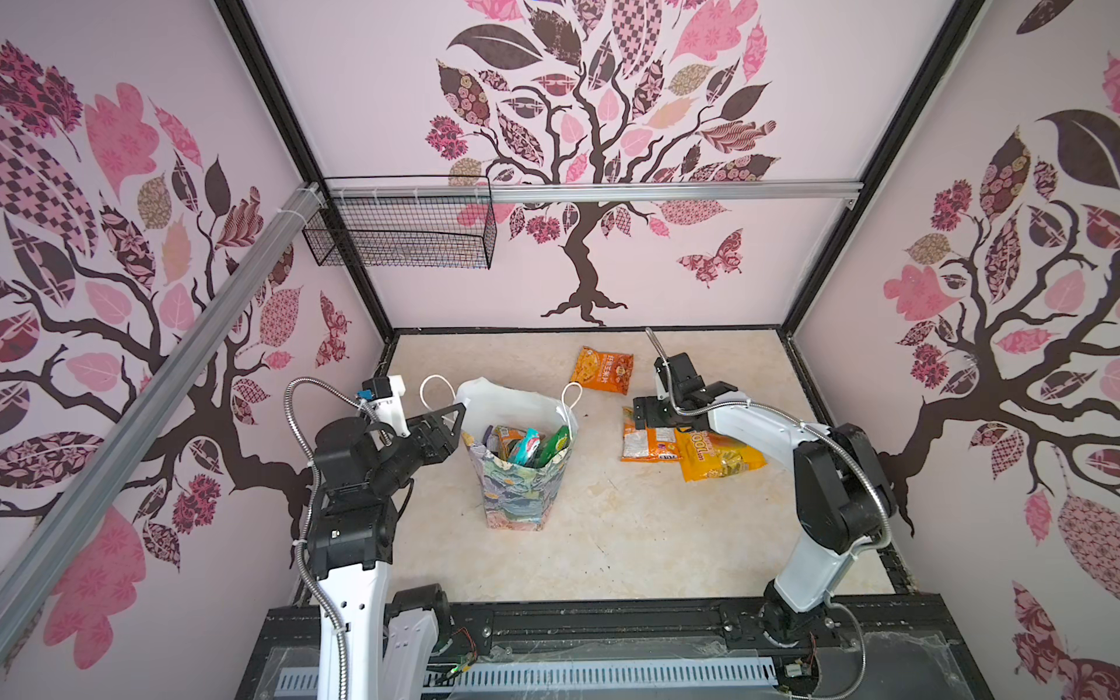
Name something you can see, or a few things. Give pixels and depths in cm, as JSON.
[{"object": "orange mango snack bag", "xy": [508, 437], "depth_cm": 90.2}, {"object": "green white snack bag", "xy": [560, 440], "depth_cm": 77.2}, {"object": "patterned paper gift bag", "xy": [520, 445], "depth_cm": 73.7}, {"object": "teal snack packet", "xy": [528, 451], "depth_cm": 74.3}, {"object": "orange snack packet", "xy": [611, 373], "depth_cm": 110.6}, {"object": "black base frame", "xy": [895, 648], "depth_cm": 74.0}]
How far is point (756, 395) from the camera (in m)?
1.091
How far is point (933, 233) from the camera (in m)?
0.789
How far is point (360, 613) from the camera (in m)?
0.431
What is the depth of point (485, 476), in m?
0.721
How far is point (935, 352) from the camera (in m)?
0.788
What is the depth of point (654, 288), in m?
1.194
